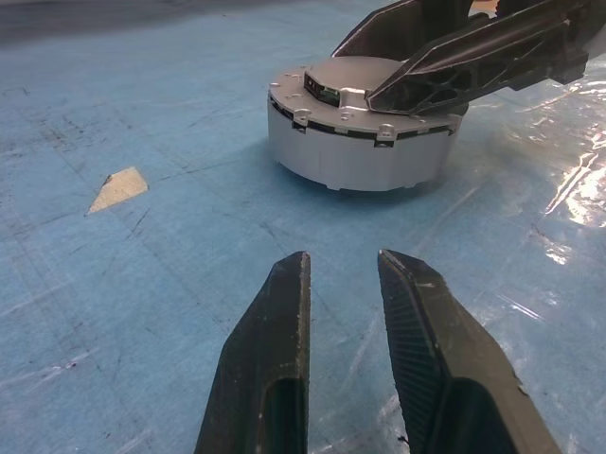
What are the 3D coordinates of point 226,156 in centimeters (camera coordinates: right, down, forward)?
(-4.3, -4.0, 20.1)

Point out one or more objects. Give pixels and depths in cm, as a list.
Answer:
- closed motor housing (360, 132): 14.2 cm

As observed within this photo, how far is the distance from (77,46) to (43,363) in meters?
0.356

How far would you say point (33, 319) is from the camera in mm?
120

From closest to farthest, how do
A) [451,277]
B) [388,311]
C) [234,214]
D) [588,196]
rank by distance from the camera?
[388,311] → [451,277] → [234,214] → [588,196]

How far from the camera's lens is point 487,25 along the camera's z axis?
134 mm

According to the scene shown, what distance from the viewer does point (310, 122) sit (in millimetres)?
148

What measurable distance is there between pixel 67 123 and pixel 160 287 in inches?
6.32

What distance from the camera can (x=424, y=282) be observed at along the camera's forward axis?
0.078 meters

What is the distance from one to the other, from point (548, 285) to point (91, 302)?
0.165 meters

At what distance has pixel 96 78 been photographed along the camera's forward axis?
0.938ft

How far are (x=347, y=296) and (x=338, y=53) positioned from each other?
0.422 feet

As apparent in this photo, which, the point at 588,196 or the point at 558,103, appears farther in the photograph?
the point at 558,103

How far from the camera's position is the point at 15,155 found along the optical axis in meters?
0.197

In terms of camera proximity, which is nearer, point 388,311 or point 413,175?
point 388,311

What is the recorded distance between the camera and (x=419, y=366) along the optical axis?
0.069 meters

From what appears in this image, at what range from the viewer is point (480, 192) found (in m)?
0.183

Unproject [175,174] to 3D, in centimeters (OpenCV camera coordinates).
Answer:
(-6.5, -2.8, 18.6)
